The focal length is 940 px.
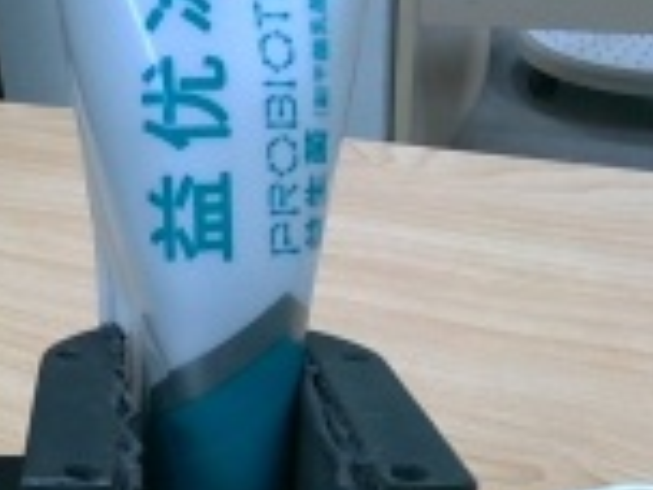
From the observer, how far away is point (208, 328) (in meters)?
0.09

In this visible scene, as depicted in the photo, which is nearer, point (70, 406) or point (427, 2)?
point (70, 406)

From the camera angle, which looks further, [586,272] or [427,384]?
[586,272]

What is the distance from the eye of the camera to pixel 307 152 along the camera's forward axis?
0.284 ft

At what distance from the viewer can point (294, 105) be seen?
8.5 cm

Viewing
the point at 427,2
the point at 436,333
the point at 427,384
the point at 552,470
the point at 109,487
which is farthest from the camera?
the point at 427,2

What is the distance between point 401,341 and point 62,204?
16.8cm

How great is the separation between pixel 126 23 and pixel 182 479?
4.2cm

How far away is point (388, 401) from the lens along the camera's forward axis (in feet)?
0.29

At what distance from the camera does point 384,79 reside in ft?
4.70

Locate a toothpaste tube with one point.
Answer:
(225, 92)

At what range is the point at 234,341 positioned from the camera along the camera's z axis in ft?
0.29

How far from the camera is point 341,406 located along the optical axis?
88 mm

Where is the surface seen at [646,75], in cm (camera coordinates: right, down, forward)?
(53.0, -28.3, 179.2)

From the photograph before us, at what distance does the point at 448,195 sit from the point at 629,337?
0.11m

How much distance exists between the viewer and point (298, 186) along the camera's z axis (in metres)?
0.09

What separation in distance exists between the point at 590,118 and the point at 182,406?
6.106 ft

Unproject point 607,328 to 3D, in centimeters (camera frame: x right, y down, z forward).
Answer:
(8.7, 2.8, 32.0)
